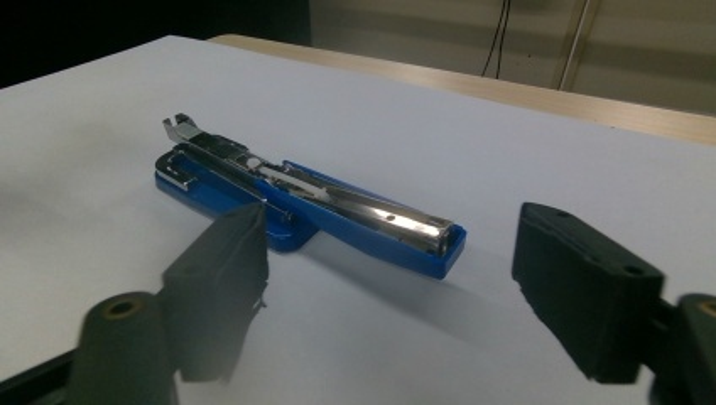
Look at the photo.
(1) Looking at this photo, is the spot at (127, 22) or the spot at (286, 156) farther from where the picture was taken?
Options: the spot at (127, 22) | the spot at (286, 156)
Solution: the spot at (127, 22)
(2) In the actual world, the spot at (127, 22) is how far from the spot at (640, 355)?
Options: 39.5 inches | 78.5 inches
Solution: 39.5 inches
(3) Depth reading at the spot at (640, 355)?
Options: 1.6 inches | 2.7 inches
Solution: 2.7 inches
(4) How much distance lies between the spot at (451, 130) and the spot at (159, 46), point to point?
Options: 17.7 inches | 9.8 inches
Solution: 17.7 inches
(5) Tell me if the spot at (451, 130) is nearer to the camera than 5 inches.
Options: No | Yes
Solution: No
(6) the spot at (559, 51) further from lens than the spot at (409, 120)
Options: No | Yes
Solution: Yes
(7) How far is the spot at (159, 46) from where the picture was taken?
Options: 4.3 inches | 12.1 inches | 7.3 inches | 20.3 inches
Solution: 20.3 inches
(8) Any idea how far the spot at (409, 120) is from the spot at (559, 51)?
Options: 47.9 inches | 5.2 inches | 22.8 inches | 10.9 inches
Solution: 47.9 inches
